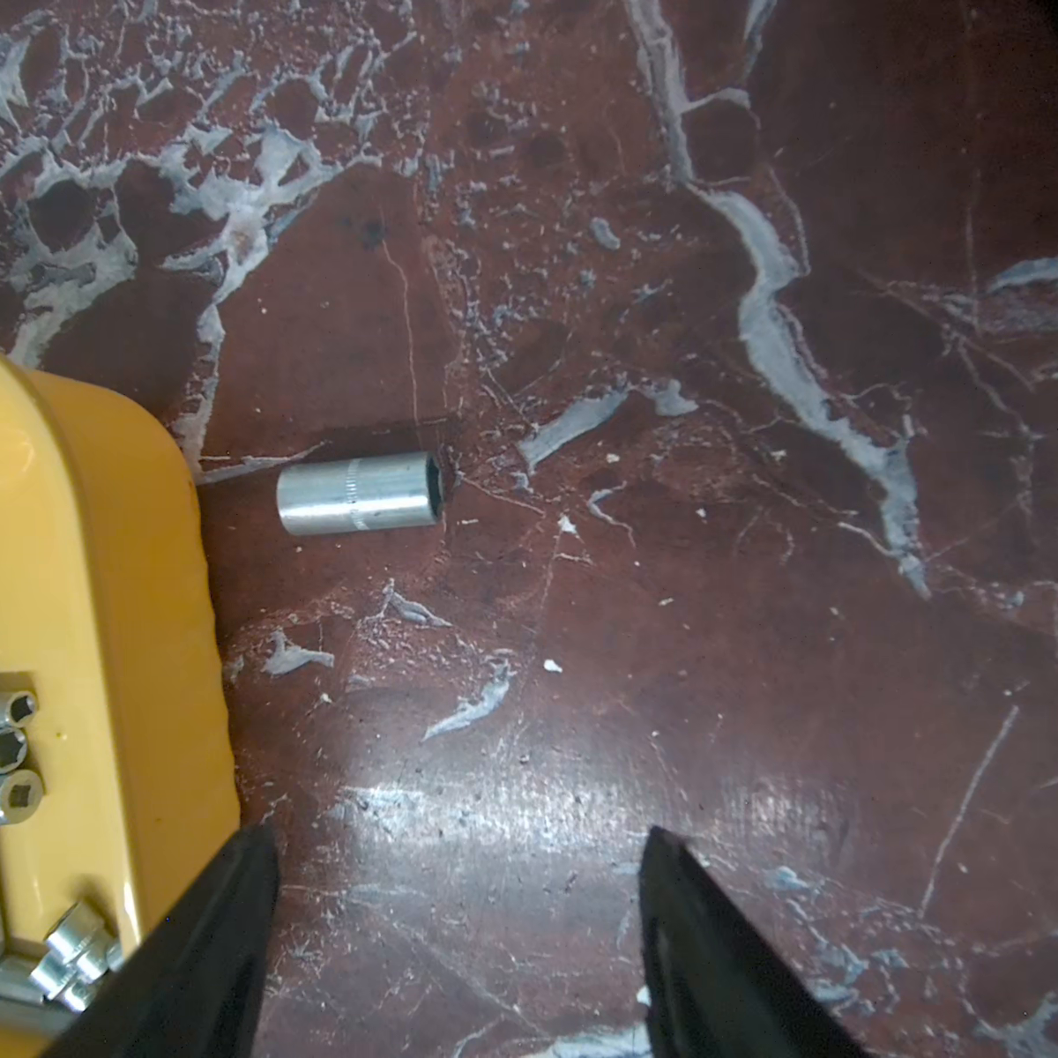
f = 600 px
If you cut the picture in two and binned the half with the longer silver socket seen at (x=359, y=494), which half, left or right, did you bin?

left

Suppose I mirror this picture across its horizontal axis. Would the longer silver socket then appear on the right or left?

left

